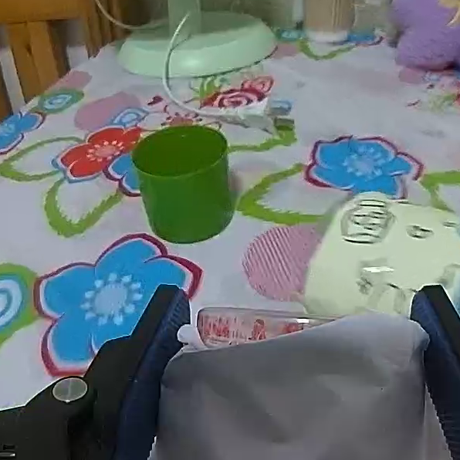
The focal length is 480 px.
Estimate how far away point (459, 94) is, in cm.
40.9
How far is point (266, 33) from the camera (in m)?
0.50
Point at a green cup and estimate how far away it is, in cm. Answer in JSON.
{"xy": [168, 195], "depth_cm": 23.2}
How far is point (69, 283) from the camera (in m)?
0.22
